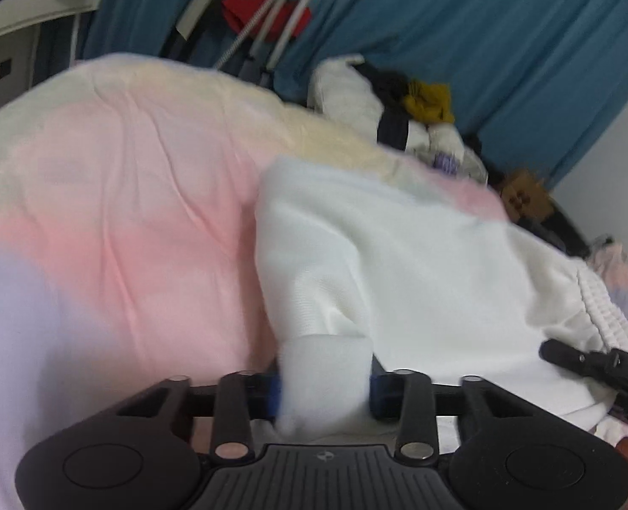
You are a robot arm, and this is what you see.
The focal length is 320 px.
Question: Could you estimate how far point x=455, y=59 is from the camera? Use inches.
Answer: 51.1 inches

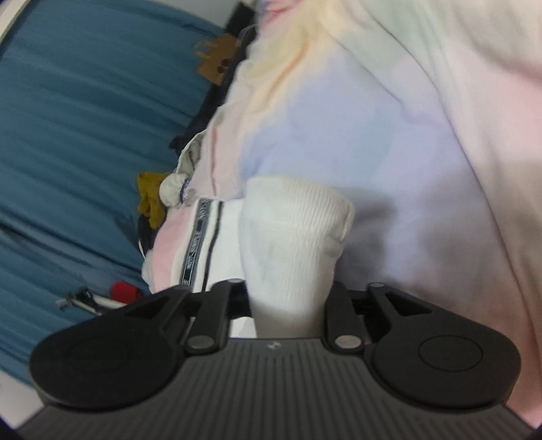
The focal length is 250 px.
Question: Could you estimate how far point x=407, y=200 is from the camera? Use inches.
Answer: 4.9 inches

